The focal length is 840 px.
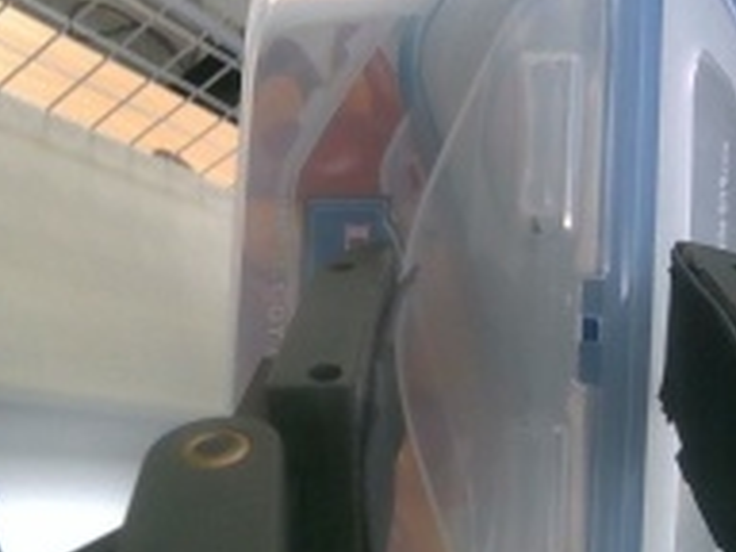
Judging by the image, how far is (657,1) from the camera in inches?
3.81

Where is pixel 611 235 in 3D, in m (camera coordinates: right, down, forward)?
(0.028, -0.005, 0.093)

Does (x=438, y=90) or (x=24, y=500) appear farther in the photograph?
(x=24, y=500)

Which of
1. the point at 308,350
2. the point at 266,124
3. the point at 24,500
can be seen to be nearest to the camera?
the point at 308,350

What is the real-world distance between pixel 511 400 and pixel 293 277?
0.045m

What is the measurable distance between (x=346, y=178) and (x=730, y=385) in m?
0.064

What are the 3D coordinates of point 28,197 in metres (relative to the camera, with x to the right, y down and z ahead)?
(-0.147, -0.035, 0.381)

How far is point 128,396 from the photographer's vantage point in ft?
1.214

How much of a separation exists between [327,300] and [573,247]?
2.9 cm

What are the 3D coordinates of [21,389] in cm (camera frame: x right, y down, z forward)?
(-13.0, 4.3, 32.9)

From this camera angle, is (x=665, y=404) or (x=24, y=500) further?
(x=24, y=500)

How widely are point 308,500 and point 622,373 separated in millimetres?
39

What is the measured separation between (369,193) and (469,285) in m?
0.023

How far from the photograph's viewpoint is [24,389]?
0.330 meters

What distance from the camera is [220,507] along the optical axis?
6.4cm

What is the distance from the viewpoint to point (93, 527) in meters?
0.336

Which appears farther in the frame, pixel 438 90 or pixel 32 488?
pixel 32 488

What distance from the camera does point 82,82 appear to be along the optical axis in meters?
0.445

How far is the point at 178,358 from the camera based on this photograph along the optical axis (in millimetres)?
407

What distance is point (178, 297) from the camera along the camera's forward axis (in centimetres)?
43.0

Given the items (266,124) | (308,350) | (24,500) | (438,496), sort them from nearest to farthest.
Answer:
1. (308,350)
2. (438,496)
3. (266,124)
4. (24,500)

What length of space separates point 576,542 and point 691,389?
22mm

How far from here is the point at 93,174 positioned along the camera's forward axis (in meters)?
0.424
